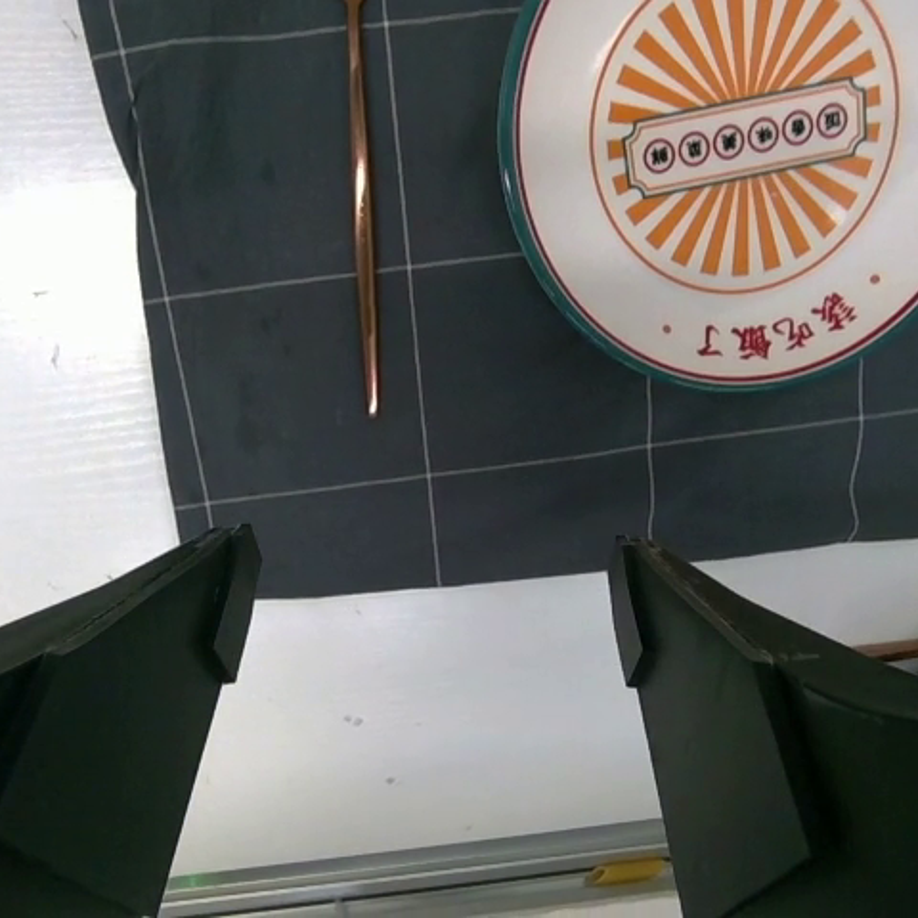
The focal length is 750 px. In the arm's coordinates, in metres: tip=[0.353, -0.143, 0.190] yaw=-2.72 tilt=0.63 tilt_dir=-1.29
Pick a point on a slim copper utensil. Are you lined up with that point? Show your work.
Slim copper utensil: pixel (364, 201)
Going straight down, the gripper lands at: (406, 398)
Gap right in the image ≈ -0.015 m
Gap up in the image ≈ 0.078 m
Image right, in the arm's axes = (cos(yaw), sin(yaw)) = (cos(-2.72), sin(-2.72)) = (-0.912, -0.409)
Image up, in the arm's axes = (-sin(yaw), cos(yaw)) = (0.409, -0.912)
Move = gap right · image right + gap up · image up = -0.015 · (-0.912, -0.409) + 0.078 · (0.409, -0.912) = (0.046, -0.065) m
Goal = tip + move = (0.353, -0.143) + (0.046, -0.065) = (0.399, -0.208) m
Length of the move = √(0.046² + (-0.065)²) = 0.080 m
Lined up (within 0.02 m)? 0.080 ≥ 0.02, so no
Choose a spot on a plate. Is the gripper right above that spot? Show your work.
Plate: pixel (746, 180)
Going straight down, the gripper lands at: (406, 398)
Gap right in the image ≈ 0.136 m
Gap up in the image ≈ 0.088 m
Image right, in the arm's axes = (cos(yaw), sin(yaw)) = (cos(-2.72), sin(-2.72)) = (-0.912, -0.409)
Image up, in the arm's axes = (-sin(yaw), cos(yaw)) = (0.409, -0.912)
Move = gap right · image right + gap up · image up = 0.136 · (-0.912, -0.409) + 0.088 · (0.409, -0.912) = (-0.088, -0.136) m
Goal = tip + move = (0.353, -0.143) + (-0.088, -0.136) = (0.265, -0.279) m
Length of the move = √((-0.088)² + (-0.136)²) = 0.162 m
Lined up (within 0.02 m)? 0.162 ≥ 0.02, so no
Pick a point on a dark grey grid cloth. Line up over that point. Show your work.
Dark grey grid cloth: pixel (517, 450)
Going straight down, the gripper lands at: (406, 398)
Gap right in the image ≈ 0.048 m
Gap up in the image ≈ -0.024 m
Image right, in the arm's axes = (cos(yaw), sin(yaw)) = (cos(-2.72), sin(-2.72)) = (-0.912, -0.409)
Image up, in the arm's axes = (-sin(yaw), cos(yaw)) = (0.409, -0.912)
Move = gap right · image right + gap up · image up = 0.048 · (-0.912, -0.409) + (-0.024) · (0.409, -0.912) = (-0.054, 0.002) m
Goal = tip + move = (0.353, -0.143) + (-0.054, 0.002) = (0.299, -0.141) m
Length of the move = √((-0.054)² + 0.002²) = 0.054 m
Already lined up (within 0.02 m)? 0.054 ≥ 0.02, so no
